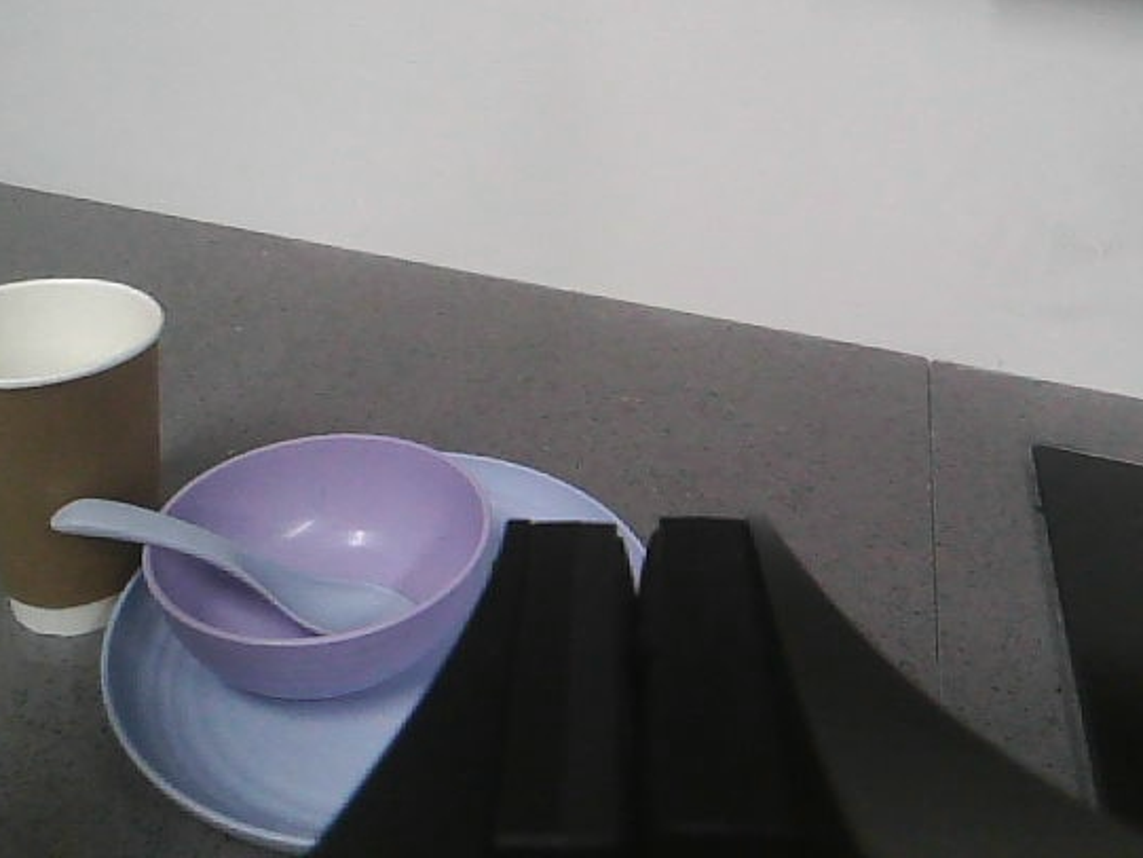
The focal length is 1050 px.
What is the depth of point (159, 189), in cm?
86.1
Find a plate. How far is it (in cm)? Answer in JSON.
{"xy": [263, 768], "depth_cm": 38.8}
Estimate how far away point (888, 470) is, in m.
0.617
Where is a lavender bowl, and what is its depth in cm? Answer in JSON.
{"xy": [362, 508], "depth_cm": 48.6}
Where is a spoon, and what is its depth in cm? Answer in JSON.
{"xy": [324, 605], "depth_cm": 45.0}
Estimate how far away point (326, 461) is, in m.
0.484
